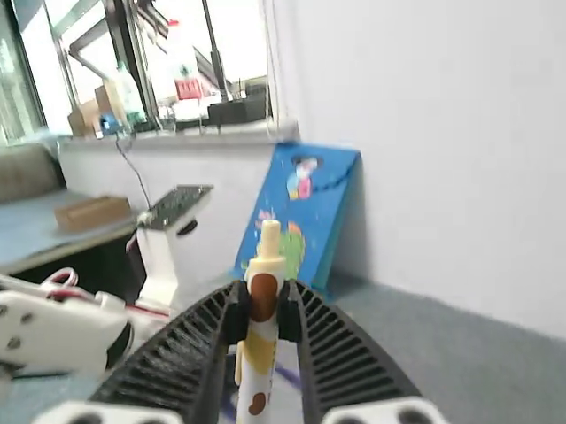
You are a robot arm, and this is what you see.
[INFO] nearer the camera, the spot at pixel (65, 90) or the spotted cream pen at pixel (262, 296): spotted cream pen at pixel (262, 296)
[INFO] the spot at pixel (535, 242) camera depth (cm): 47
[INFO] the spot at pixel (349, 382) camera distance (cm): 8
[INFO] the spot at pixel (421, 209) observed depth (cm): 57
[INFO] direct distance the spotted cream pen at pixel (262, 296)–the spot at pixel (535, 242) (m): 0.46
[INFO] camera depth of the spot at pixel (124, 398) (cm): 8
